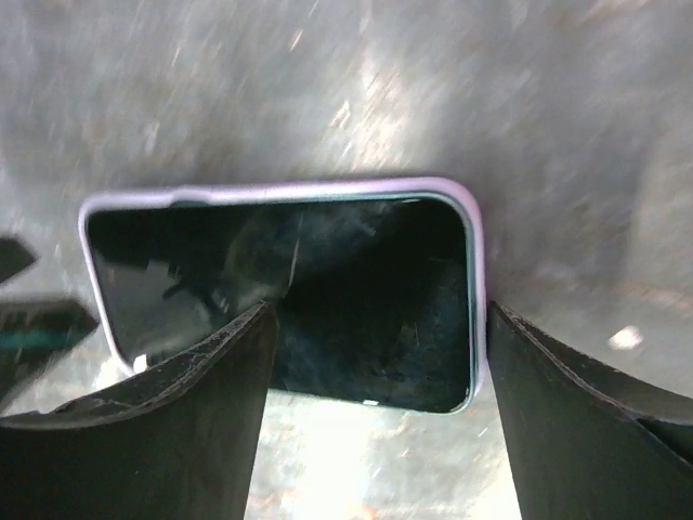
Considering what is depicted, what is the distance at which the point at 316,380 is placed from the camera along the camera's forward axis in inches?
6.94

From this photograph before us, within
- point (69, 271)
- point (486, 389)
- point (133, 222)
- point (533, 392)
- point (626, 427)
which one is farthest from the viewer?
point (69, 271)

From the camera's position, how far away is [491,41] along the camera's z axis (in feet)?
0.41

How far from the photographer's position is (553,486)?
3.52 inches

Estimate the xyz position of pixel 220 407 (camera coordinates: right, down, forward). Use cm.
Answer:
(-2.7, 3.2, 10.3)

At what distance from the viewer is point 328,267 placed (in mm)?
158

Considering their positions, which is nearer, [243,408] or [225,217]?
[243,408]

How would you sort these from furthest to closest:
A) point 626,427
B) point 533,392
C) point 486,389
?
1. point 486,389
2. point 533,392
3. point 626,427

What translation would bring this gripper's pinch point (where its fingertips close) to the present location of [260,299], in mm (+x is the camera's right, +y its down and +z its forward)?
(-42, -4, 24)

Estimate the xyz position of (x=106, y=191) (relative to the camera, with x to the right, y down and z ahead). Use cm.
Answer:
(-9.4, -2.7, 19.2)

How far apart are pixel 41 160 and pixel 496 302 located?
0.615ft

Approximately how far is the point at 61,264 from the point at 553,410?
21.1 centimetres

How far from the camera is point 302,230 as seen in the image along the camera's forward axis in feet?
0.52

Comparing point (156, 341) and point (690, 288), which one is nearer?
point (690, 288)

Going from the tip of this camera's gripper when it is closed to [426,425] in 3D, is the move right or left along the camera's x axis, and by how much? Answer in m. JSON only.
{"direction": "right", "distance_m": 0.019}

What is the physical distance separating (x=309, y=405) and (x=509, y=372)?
9.6 cm

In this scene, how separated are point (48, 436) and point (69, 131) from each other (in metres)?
0.17

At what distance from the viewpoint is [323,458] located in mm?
197

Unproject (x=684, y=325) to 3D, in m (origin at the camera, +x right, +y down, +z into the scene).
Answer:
(0.100, 0.019, 0.128)

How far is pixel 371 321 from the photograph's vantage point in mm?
158

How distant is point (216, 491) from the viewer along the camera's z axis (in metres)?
0.10

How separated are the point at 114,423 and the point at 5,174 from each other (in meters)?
0.19

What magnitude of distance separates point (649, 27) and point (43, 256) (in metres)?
0.24

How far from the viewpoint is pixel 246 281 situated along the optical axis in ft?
0.57

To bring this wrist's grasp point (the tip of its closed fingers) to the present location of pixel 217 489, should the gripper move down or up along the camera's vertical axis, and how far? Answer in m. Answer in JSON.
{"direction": "down", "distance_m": 0.031}

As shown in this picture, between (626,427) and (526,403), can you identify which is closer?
(626,427)

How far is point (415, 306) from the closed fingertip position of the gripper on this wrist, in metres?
0.01
